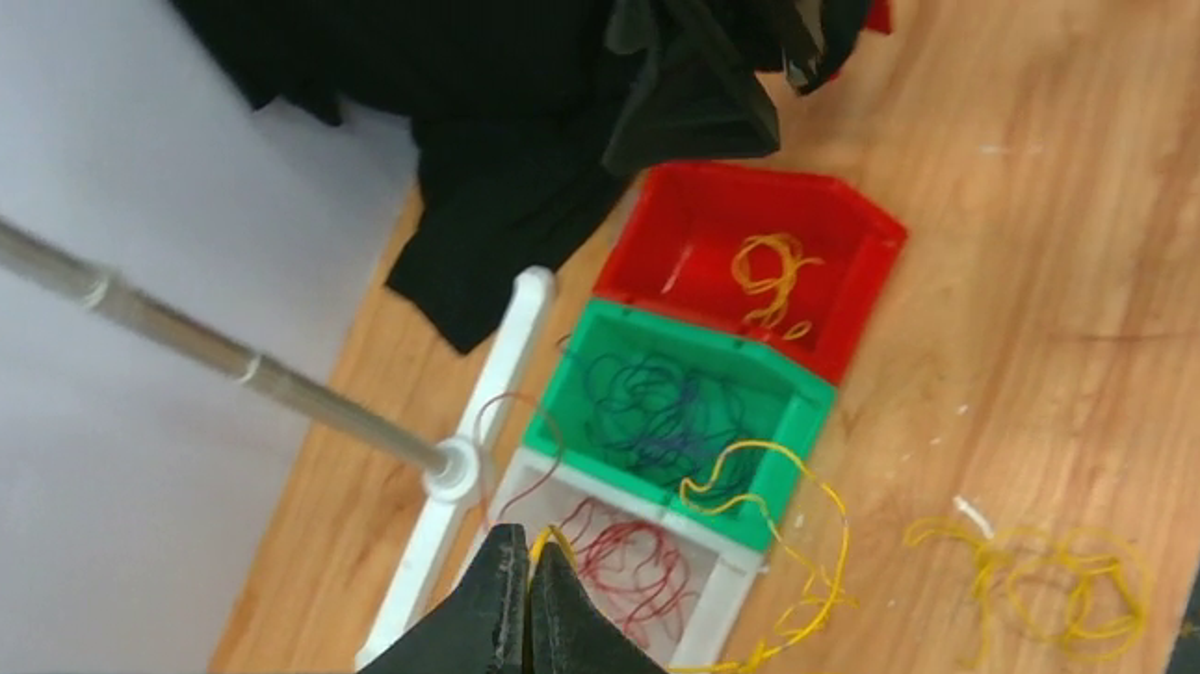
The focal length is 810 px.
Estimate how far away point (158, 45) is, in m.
0.597
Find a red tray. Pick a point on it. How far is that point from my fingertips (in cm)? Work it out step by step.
Where the fingertips would meet: at (528, 554), depth ≈ 14.9 cm
Red tray: at (712, 205), depth ≈ 60.6 cm
Forward = object depth − fingertip depth = 60.6 − 14.9 = 45.7 cm
Right of the fingertips ≈ 13.7 cm
Down from the fingertips ≈ -20.7 cm
Straight-line distance = √(forward² + right² + down²) = √(45.7² + 13.7² + (-20.7)²) = 52.0 cm
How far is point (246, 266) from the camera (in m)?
0.707
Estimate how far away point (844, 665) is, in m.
0.509
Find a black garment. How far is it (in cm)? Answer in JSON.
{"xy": [504, 78], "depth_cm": 62.6}
